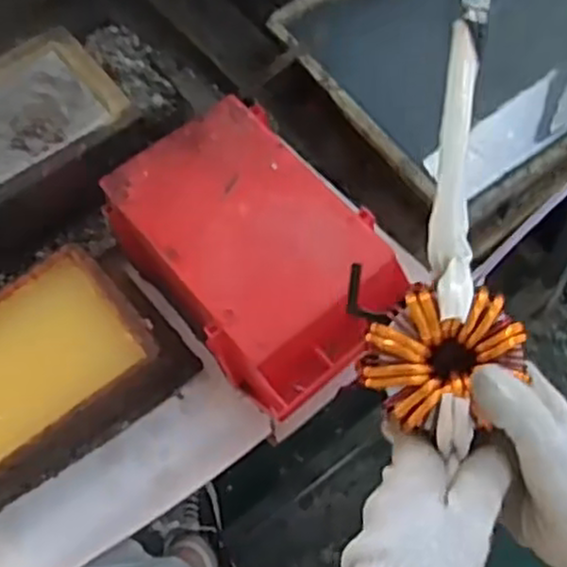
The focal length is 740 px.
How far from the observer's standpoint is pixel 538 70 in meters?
0.681

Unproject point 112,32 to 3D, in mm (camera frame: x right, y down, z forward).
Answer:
(-156, -235, 727)

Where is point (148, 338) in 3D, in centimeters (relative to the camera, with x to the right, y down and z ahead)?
(-10.2, 4.4, 59.2)

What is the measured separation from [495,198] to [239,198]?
0.721ft

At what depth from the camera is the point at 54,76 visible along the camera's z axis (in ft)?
2.290

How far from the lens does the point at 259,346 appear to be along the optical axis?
1.710 ft

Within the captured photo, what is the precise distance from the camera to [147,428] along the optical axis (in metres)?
0.634

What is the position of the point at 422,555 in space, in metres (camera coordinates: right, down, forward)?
(0.069, 0.134, 0.356)

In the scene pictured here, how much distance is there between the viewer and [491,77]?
2.251ft

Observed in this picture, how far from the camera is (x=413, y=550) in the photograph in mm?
357

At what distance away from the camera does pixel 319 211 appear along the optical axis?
0.573 metres

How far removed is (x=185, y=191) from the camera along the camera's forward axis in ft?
1.948

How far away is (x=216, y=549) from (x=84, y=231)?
0.454 meters

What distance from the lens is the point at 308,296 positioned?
1.759 ft
